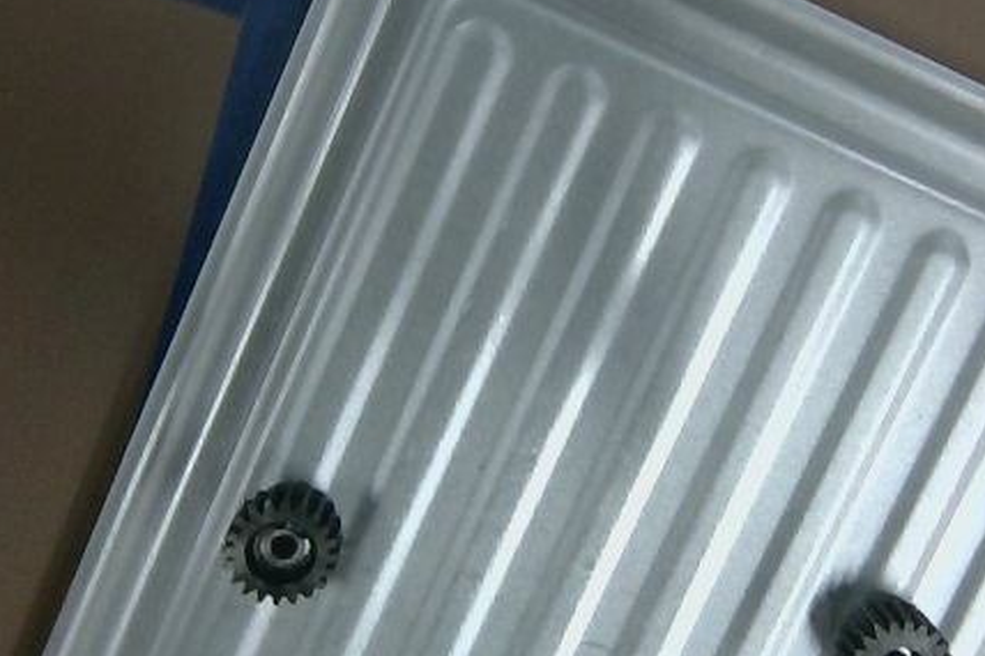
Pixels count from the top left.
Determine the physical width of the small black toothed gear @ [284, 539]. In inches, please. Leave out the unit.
0.9
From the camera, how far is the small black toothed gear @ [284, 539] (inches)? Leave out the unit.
8.4
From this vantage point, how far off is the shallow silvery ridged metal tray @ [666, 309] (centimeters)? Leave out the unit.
21.8
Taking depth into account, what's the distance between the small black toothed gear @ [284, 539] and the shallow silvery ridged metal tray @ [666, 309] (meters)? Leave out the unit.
0.089
